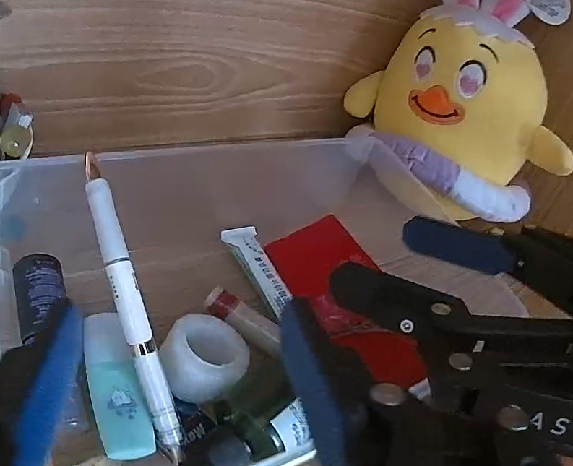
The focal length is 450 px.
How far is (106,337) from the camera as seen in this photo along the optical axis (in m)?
0.185

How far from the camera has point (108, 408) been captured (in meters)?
0.164

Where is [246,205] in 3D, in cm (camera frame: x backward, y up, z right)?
(-27.5, 1.7, -2.5)

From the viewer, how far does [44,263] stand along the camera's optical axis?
0.627ft

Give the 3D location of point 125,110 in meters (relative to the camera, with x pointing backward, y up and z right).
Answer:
(-0.303, 0.090, -0.117)

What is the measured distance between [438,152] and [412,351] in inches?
6.29

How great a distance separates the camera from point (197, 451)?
0.161 metres

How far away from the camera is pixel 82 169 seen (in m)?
0.192

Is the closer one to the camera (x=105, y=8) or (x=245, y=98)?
(x=105, y=8)

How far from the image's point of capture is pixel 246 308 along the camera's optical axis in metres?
0.236

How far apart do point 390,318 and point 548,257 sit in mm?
82

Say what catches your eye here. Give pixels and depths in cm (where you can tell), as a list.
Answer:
- white pen (126,300): 17.5 cm
- clear plastic bin (154,159)

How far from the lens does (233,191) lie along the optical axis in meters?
0.258

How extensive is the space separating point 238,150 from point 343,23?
0.191 m

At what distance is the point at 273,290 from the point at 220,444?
0.353 feet

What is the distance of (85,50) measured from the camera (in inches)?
9.96

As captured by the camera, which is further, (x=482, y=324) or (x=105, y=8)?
(x=105, y=8)

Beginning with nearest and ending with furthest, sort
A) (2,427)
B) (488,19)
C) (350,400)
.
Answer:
(2,427) → (350,400) → (488,19)
